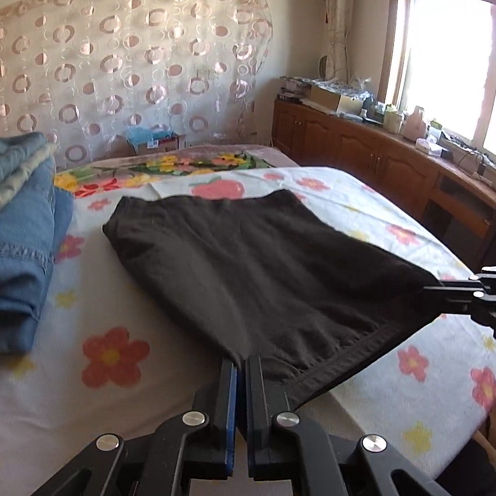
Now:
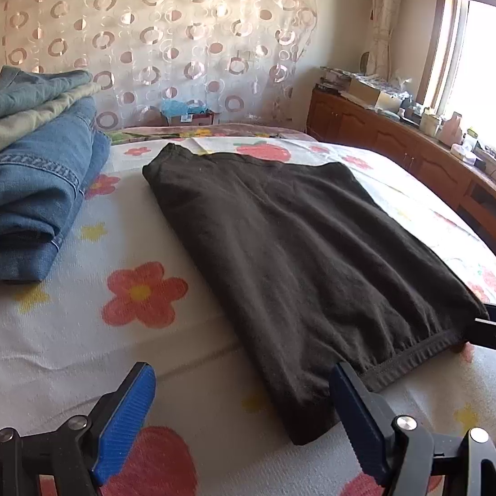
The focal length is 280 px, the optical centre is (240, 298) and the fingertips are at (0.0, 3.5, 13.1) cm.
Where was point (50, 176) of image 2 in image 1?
[19, 262]
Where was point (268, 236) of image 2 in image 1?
[215, 281]
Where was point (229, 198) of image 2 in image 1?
[179, 247]
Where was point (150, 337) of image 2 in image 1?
[124, 396]
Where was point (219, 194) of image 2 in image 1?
[170, 243]
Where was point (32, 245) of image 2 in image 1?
[15, 322]
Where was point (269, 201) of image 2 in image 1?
[216, 245]
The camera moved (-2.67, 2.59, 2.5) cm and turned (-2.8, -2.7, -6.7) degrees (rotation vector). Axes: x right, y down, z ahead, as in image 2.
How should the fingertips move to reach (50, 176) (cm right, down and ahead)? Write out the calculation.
Same point in image 1: (19, 262)
Lens distortion: too large to triangulate
Depth by eye ~ 13.8 cm
Right of the camera ~ -12.4 cm
Down from the camera ~ -7.9 cm
From the fingertips = (right, down, depth) - fingertips = (-12.4, -7.9, 13.8) - (0.0, 3.5, 13.1) = (-12.4, -11.4, 0.7) cm
Between the fingers? no
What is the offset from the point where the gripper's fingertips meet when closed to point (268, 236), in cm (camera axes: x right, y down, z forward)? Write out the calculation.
Same point in image 1: (215, 281)
Lens distortion: small
Corrected for the turn = (215, 281) rotated by (2.8, 2.7, 6.7) degrees = (231, 265)
Parallax in x = 231 - 268 = -37 px
Pixels from centre = 231 - 240 = -9 px
Depth = (focal length * move right - pixels from centre * move ahead) / parallax = (280 * (-2.67) - (-9) * 2.5) / (-37) = (-747.6 - (-22.5)) / (-37) = -725.1 / (-37) = 19.6 cm
Right of the camera ~ 2.0 cm
Down from the camera ~ -4.5 cm
From the fingertips = (right, down, depth) - fingertips = (2.0, -4.5, 19.6) - (0.0, 3.5, 13.1) = (2.0, -8.0, 6.5) cm
Between the fingers? no
